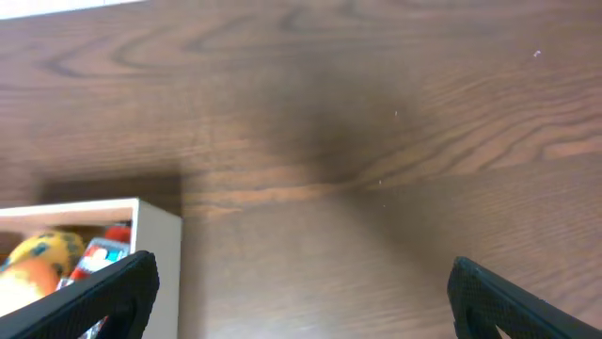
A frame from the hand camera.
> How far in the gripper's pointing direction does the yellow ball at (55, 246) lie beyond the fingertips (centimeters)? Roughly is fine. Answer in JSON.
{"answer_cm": 15}
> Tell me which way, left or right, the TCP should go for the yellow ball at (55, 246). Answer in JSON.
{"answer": "left"}
